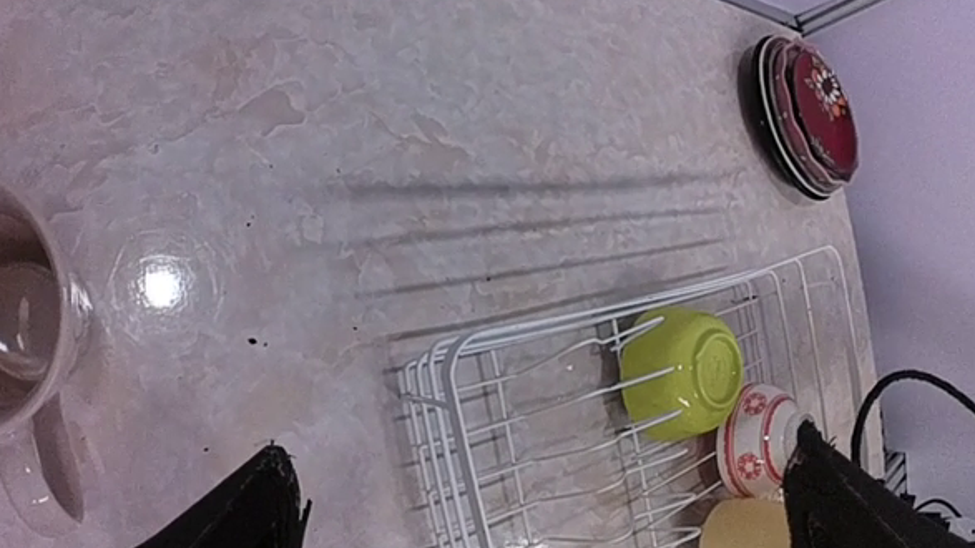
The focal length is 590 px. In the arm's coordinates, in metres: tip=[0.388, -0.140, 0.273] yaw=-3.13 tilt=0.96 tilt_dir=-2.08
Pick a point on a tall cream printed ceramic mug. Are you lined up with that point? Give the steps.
Tall cream printed ceramic mug: pixel (45, 308)
Spot straight below the gripper: (271, 407)
Error right in the picture ≈ -0.137 m
Error up in the picture ≈ 0.039 m
Picture right, in the arm's axes = (cos(yaw), sin(yaw)) = (cos(-3.13), sin(-3.13)) = (-1.000, -0.012)
Picture up, in the arm's axes = (-sin(yaw), cos(yaw)) = (0.012, -1.000)
Move = error right × picture right + error up × picture up = -0.137 × (-1.000, -0.012) + 0.039 × (0.012, -1.000) = (0.137, -0.037) m
Goal = tip + move = (0.388, -0.140) + (0.137, -0.037) = (0.525, -0.177) m
Distance to move = √(0.137² + (-0.037)²) = 0.142 m
Lined up (within 0.02 m)? 0.142 ≥ 0.02, so no
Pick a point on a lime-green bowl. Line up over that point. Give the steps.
Lime-green bowl: pixel (691, 344)
Spot straight below the gripper: (271, 407)
Error right in the picture ≈ 0.272 m
Error up in the picture ≈ 0.043 m
Picture right, in the arm's axes = (cos(yaw), sin(yaw)) = (cos(-3.13), sin(-3.13)) = (-1.000, -0.012)
Picture up, in the arm's axes = (-sin(yaw), cos(yaw)) = (0.012, -1.000)
Move = error right × picture right + error up × picture up = 0.272 × (-1.000, -0.012) + 0.043 × (0.012, -1.000) = (-0.271, -0.046) m
Goal = tip + move = (0.388, -0.140) + (-0.271, -0.046) = (0.117, -0.186) m
Distance to move = √((-0.271)² + (-0.046)²) = 0.275 m
Lined up already (within 0.02 m)? 0.275 ≥ 0.02, so no
